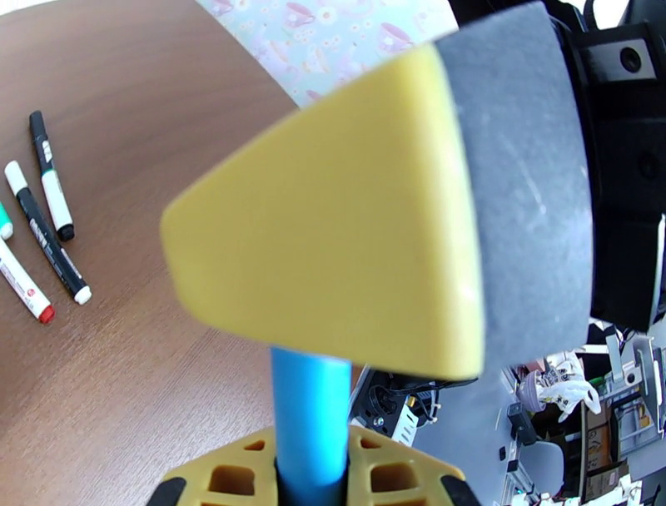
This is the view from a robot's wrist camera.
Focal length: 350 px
Which one is closer up, the spot at pixel (x=51, y=162) or the blue pen seen at (x=310, y=408)?
Answer: Going with the blue pen seen at (x=310, y=408).
Looking at this photo, is the spot at pixel (x=534, y=234) or the spot at pixel (x=121, y=290) farther from where the picture was taken?
Answer: Farther: the spot at pixel (x=121, y=290)
The spot at pixel (x=509, y=387) vs the spot at pixel (x=357, y=452): is the first one farther from the camera? (Y/N)
Answer: Y
Estimate the distance from the camera to the spot at pixel (x=411, y=385). Roughly is fine.
Answer: Somewhere near 40 centimetres.
